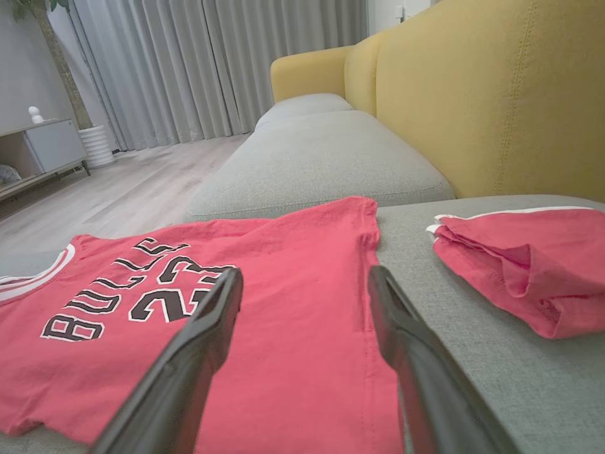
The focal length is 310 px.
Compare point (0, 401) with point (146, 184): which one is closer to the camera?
point (0, 401)

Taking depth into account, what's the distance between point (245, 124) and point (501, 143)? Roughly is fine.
3.38 m

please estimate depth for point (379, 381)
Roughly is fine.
0.17 m

